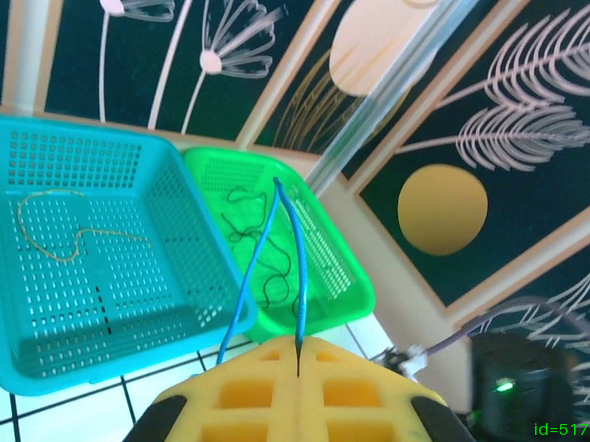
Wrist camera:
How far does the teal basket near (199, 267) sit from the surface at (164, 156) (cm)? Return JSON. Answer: {"answer_cm": 19.5}
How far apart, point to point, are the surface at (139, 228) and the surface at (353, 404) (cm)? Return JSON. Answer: {"answer_cm": 56.2}
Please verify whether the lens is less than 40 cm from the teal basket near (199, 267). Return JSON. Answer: {"answer": false}
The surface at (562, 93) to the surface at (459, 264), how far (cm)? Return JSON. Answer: {"answer_cm": 32.6}
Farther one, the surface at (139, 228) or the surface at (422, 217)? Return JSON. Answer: {"answer": "surface at (422, 217)"}
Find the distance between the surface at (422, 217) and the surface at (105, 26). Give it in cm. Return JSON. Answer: {"answer_cm": 61.8}
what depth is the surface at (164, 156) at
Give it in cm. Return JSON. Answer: {"answer_cm": 58.2}
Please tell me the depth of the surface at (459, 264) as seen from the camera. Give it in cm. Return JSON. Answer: {"answer_cm": 68.8}
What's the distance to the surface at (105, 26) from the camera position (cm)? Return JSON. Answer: {"answer_cm": 43.2}
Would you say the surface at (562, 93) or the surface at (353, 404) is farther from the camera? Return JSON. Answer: {"answer": "surface at (562, 93)"}
